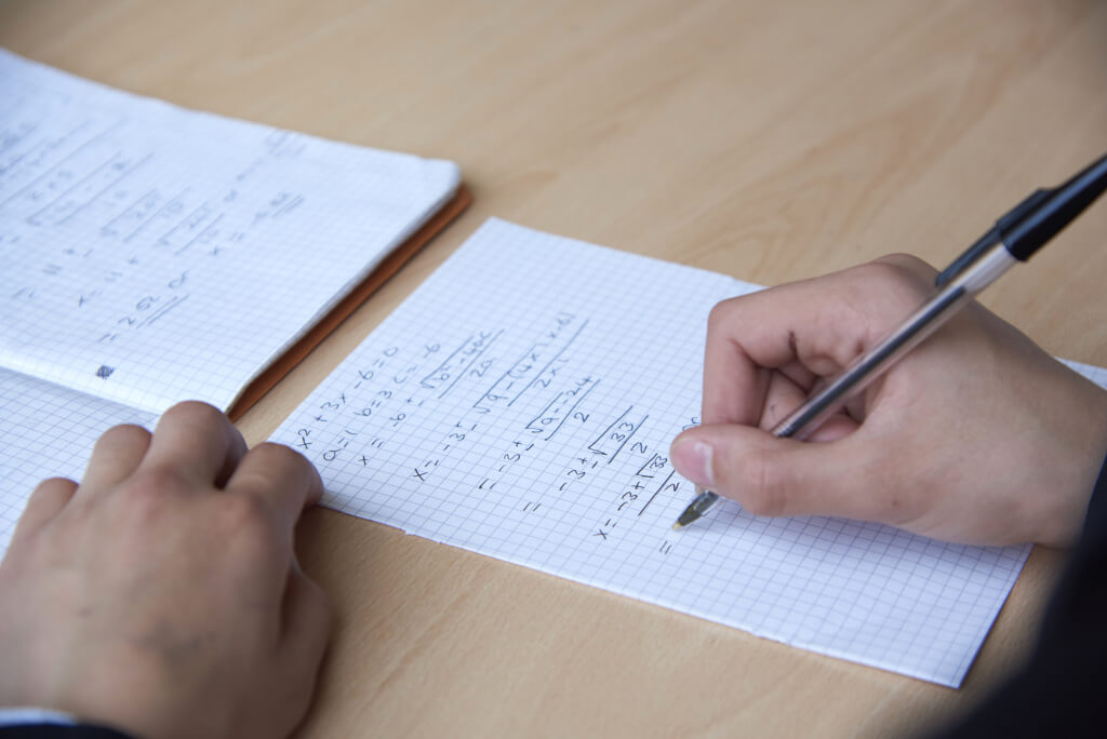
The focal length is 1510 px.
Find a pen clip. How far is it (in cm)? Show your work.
Position in the image: (992, 236)
Edge pixels: (935, 285), (1052, 189)
Apparent size = sqrt((1052 - 935)^2 + (285 - 189)^2) = 151 px
Real size ≈ 3.9 cm
Distance from the camera = focal length * real size / apparent size = 1510 * 3.9 / 151 = 39.0 cm
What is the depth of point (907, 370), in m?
0.408
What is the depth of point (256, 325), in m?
0.504
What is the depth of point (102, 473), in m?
0.412
